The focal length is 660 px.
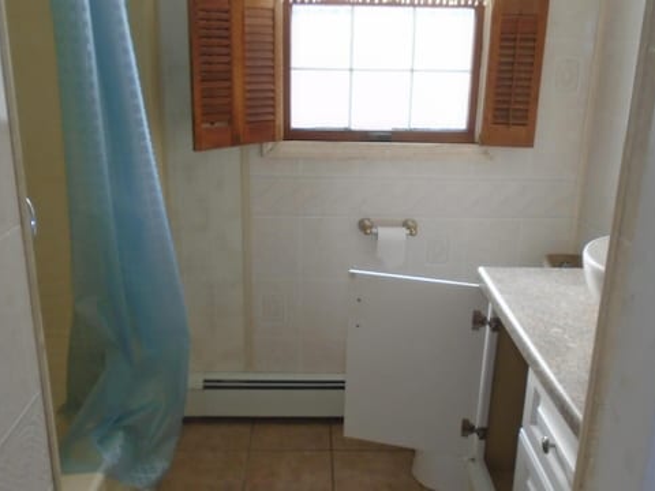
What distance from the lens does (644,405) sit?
623 millimetres

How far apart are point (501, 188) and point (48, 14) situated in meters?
1.66

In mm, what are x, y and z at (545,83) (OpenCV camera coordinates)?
(786, -584, 2385)

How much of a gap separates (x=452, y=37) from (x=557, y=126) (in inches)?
19.9

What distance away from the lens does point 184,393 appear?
6.80ft

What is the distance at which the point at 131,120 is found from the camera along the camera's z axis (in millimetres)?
1786

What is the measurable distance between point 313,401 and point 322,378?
102 mm

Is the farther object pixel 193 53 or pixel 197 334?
pixel 197 334

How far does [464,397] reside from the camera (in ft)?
6.74

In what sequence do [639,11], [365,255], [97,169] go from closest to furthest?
[97,169] → [639,11] → [365,255]

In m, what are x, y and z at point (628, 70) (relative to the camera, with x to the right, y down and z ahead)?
(0.99, -0.58, 2.17)

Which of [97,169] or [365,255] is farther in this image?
[365,255]

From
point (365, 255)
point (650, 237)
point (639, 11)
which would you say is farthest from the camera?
point (365, 255)

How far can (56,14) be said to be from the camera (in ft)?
5.11

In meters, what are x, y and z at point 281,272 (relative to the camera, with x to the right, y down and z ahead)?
(-0.18, 0.10, 2.59)

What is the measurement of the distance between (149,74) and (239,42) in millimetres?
325

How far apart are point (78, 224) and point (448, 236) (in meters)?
1.38

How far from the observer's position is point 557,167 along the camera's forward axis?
2.48 metres

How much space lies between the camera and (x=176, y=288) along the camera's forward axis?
1.96 metres

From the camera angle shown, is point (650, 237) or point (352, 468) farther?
point (352, 468)

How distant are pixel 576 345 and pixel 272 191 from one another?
1.33 metres

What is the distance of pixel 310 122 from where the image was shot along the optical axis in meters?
2.50

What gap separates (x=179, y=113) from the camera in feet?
7.91
